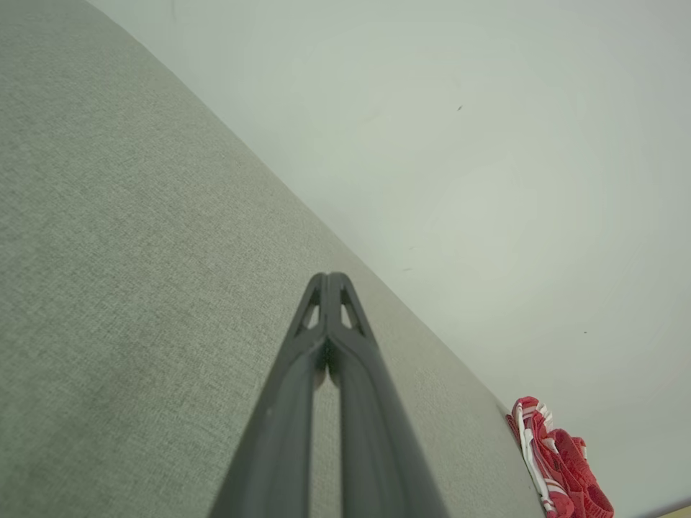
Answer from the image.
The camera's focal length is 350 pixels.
Operator: Is the camera more than 1 m away from point (594, 129)?
Robot: no
Operator: Depth reading at point (385, 173)? Use meters.
Robot: approximately 0.588 m
Operator: Tell me the distance from the viewpoint to point (408, 297). Use meters.
Robot: approximately 0.704 m
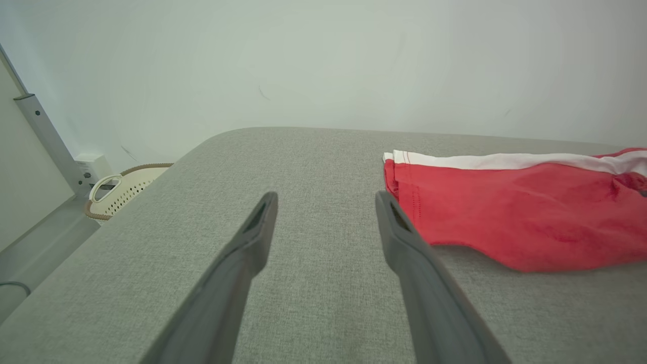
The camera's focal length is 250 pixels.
Operator: Is the camera more than 0.07 m away from point (474, 246)?
Robot: yes
Operator: Depth reading at point (285, 246)? Use meters.
Robot: approximately 0.208 m
Operator: Tell me the distance from the viewpoint to point (171, 264). Use meters.
Robot: approximately 0.204 m
